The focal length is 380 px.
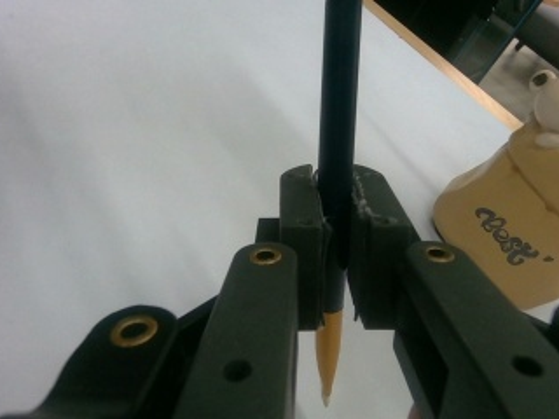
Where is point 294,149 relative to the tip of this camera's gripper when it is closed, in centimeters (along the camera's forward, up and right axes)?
(11.4, 4.2, -0.6)

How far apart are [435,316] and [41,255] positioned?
0.137m

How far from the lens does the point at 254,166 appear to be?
0.670 feet

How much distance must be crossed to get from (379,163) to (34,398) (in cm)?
20.6

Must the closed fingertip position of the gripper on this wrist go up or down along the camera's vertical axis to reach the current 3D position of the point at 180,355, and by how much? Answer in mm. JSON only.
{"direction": "down", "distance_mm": 17}

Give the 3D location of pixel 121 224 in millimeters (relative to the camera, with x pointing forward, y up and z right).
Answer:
(158, -6, -64)

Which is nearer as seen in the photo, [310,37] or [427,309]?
[427,309]

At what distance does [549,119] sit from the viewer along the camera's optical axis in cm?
15.1

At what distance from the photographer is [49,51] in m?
0.213

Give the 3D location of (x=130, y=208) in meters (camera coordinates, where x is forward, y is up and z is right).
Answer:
(0.164, 0.000, -0.063)

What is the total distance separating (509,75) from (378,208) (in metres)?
3.355

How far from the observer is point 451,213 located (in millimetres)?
200

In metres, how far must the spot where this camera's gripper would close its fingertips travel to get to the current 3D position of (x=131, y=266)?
0.081

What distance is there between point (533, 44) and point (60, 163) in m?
3.422

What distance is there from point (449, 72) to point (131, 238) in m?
0.434

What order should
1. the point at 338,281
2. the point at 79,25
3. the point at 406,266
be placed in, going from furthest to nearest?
the point at 79,25
the point at 338,281
the point at 406,266

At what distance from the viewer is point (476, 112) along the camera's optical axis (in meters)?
0.345

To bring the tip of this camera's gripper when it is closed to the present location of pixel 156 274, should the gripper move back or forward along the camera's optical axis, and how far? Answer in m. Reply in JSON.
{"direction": "forward", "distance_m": 0.037}

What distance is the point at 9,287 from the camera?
0.429ft

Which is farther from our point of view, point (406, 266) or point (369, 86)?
point (369, 86)

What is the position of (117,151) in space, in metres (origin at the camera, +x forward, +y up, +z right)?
(0.183, 0.028, -0.076)

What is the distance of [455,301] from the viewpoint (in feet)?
0.196

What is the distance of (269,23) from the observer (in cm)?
32.5

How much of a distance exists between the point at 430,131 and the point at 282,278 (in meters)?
0.265

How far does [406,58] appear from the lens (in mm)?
373

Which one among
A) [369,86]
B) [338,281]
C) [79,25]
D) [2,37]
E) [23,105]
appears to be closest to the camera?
[338,281]

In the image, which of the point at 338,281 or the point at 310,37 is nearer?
the point at 338,281
